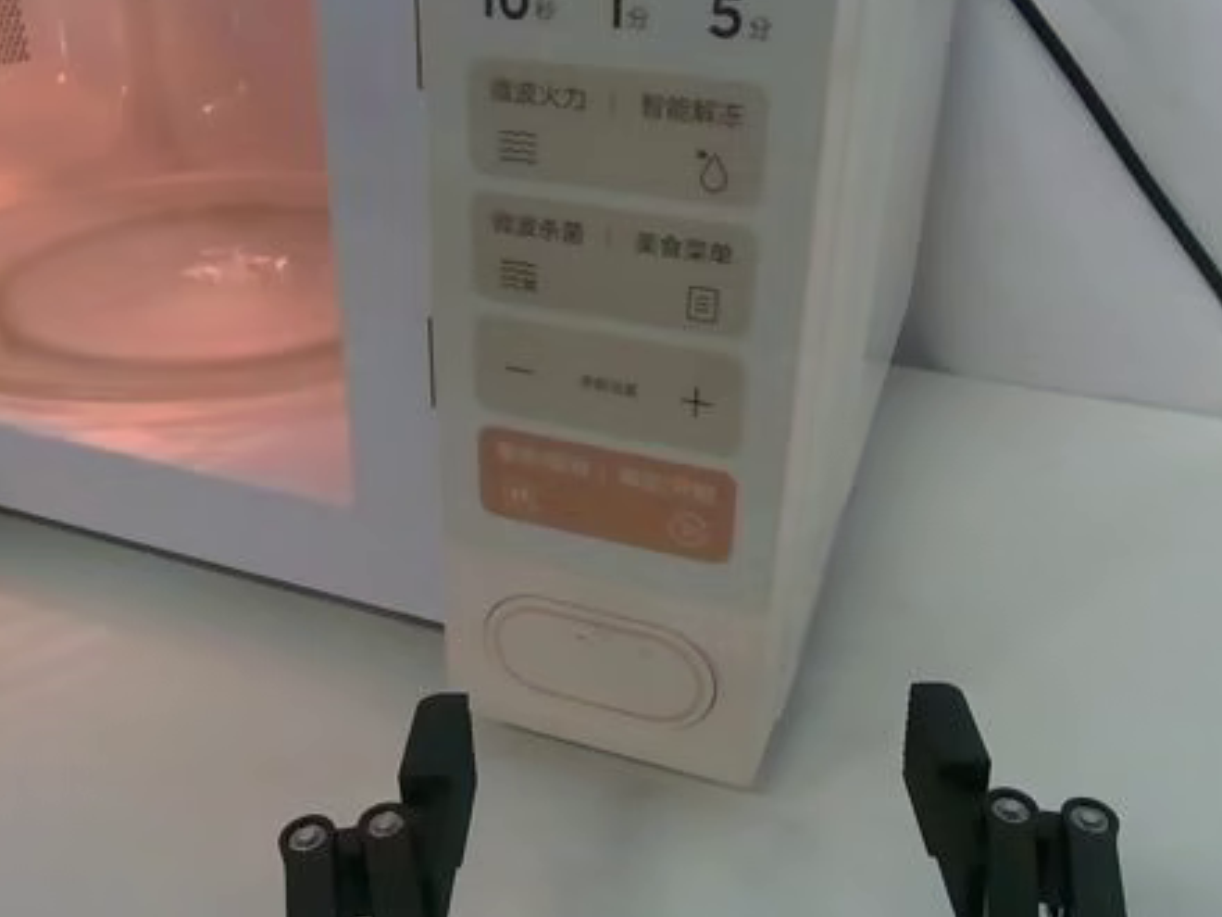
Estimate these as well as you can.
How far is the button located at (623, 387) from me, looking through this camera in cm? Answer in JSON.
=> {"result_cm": 22.7}
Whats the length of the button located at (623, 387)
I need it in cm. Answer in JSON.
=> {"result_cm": 5.8}
